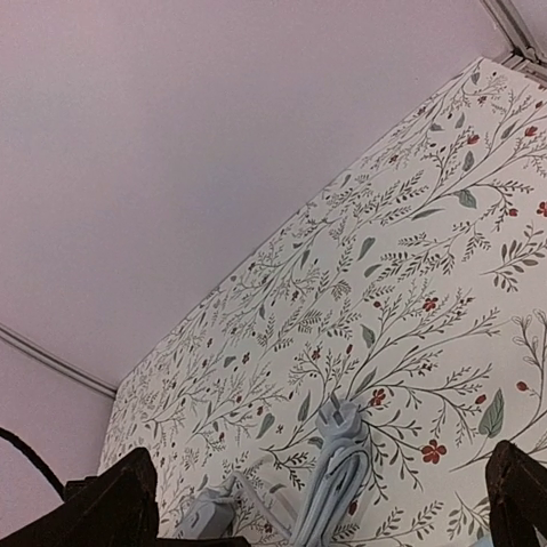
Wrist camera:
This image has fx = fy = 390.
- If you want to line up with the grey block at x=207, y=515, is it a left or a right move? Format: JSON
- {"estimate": "left"}
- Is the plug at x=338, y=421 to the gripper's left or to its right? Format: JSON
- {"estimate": "right"}
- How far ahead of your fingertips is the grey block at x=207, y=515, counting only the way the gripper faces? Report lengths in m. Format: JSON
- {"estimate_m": 0.139}
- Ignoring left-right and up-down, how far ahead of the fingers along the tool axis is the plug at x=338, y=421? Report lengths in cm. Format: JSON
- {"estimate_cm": 16.0}
